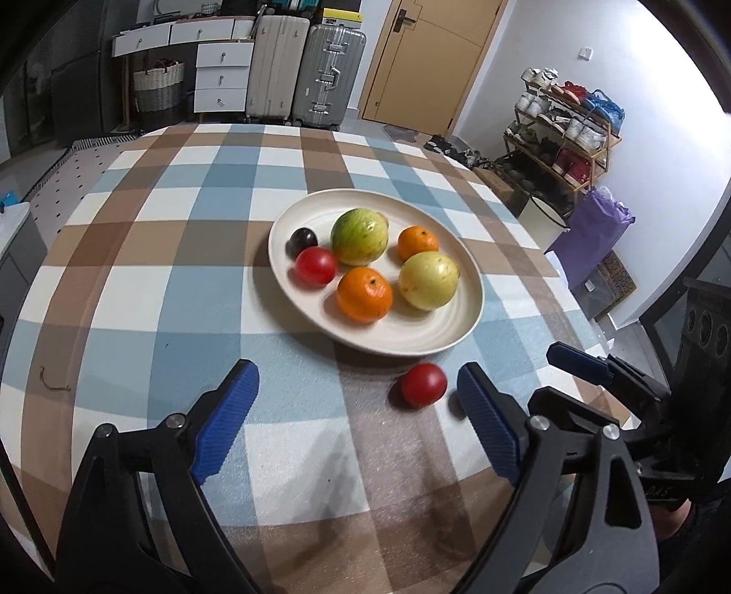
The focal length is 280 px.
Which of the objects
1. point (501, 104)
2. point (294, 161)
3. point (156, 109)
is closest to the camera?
point (294, 161)

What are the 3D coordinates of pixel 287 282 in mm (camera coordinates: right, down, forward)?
(-70, -4, 272)

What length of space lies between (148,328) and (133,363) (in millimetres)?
38

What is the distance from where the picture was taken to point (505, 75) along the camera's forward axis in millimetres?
1946

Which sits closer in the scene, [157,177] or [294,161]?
[157,177]

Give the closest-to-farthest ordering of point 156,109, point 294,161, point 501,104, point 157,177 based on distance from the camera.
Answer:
1. point 157,177
2. point 294,161
3. point 156,109
4. point 501,104

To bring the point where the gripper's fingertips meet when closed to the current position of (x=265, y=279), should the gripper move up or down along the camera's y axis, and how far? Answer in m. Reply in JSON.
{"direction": "up", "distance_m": 0.041}

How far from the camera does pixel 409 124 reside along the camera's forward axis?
107.23 inches

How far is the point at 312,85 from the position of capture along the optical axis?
5.669 feet

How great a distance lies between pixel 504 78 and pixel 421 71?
2.834 ft

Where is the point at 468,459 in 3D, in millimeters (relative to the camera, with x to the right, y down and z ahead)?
(100, 155, 203)

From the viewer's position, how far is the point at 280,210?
35.8cm

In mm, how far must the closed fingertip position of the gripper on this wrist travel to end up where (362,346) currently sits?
89

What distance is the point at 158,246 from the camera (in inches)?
10.33

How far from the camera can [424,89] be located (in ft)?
7.828

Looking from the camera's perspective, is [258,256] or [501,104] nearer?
[258,256]

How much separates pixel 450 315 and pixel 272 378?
200 millimetres

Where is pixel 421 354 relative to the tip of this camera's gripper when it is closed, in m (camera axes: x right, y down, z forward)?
(0.052, 0.022, 0.093)

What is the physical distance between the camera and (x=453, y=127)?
2764 mm

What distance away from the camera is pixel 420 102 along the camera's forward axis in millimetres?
2512

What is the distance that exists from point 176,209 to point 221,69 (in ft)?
6.744

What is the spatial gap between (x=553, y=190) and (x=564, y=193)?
92 mm

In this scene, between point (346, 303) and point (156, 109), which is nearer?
point (346, 303)

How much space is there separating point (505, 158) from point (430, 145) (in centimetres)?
76.3

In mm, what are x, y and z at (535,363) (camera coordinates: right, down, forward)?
(228, 100, 299)

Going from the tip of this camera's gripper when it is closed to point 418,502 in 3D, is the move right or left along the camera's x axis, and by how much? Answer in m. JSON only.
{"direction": "right", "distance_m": 0.048}

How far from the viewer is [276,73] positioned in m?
1.598
